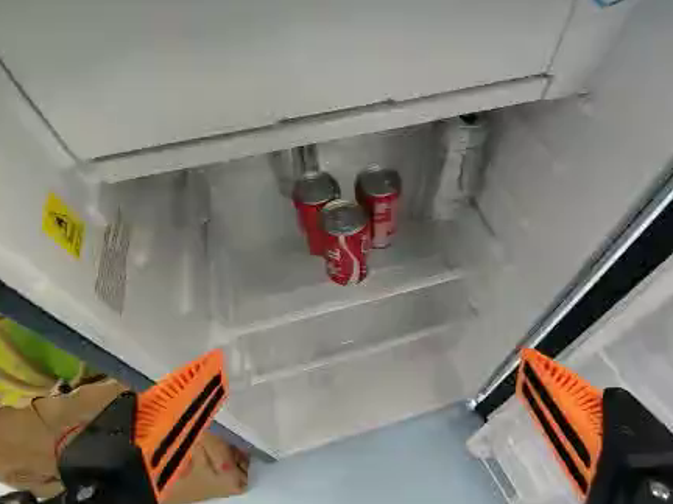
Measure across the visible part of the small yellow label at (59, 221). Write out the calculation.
Actual span ≈ 3.1 cm
Opposite edges: (44, 207), (83, 245)
Span in the image = sqrt((83 - 44)^2 + (245 - 207)^2) = 54 px
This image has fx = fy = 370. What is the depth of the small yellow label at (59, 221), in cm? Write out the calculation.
Depth = focal length * actual span / span in the image = 370 * 3.1 / 54 = 21.2 cm
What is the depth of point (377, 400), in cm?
77.0
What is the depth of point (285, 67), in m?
0.217
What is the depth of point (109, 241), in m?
0.265
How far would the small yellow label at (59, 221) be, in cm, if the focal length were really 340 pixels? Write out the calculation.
Depth = focal length * actual span / span in the image = 340 * 3.1 / 54 = 19.5 cm
